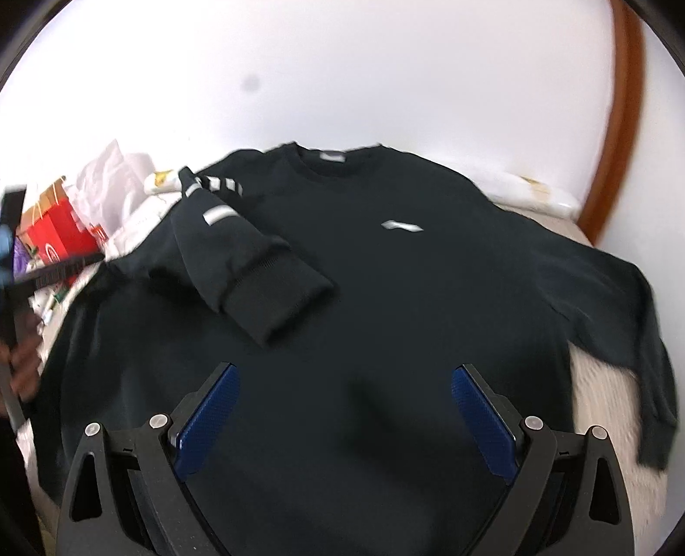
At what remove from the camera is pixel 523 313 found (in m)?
0.21

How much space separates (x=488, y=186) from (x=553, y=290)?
229 mm

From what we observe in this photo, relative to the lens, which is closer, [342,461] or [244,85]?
[342,461]

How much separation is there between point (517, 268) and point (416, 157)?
237 millimetres

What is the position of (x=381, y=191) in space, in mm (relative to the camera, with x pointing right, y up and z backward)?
(54, 122, -364)

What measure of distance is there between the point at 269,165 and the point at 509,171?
429 millimetres

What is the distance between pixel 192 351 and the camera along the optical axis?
0.20m

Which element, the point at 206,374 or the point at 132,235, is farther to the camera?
the point at 132,235

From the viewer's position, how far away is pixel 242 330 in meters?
0.21

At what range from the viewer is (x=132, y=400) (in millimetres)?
157

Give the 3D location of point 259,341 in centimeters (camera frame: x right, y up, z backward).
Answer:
(-6.8, -5.1, -20.7)

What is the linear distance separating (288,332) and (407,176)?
0.29 metres

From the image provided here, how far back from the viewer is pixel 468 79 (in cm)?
31.2

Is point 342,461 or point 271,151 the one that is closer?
point 342,461

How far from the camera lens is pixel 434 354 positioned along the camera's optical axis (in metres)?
0.19

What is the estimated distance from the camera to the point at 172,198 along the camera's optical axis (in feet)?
1.43

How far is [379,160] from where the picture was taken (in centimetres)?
38.5

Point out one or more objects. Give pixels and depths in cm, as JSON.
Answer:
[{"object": "black sweatshirt", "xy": [385, 298], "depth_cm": 23.7}]
